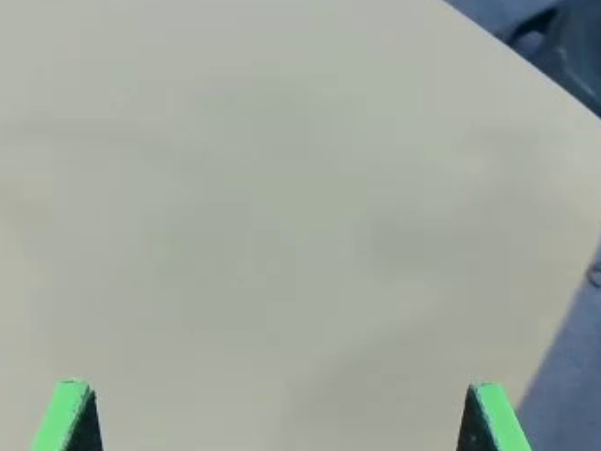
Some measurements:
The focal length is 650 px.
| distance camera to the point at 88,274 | 53.4 centimetres |
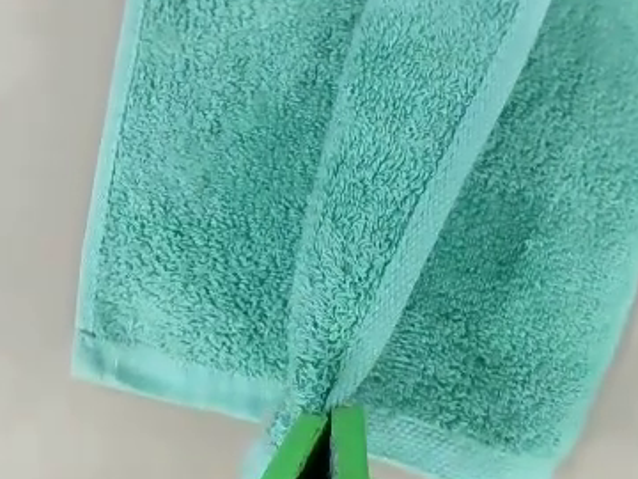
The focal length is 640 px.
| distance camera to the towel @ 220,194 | 20.8 centimetres |
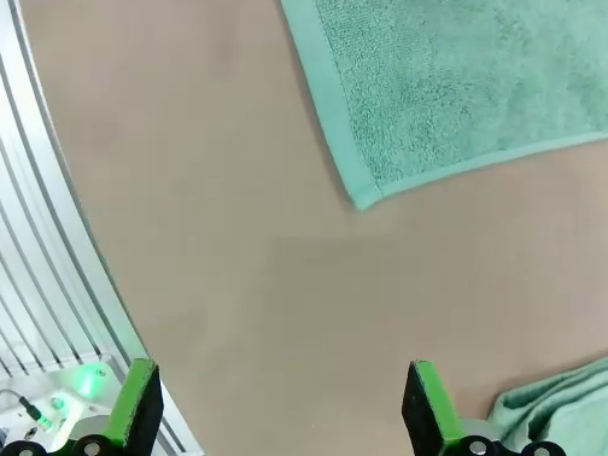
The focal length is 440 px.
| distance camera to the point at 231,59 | 21.9 centimetres |
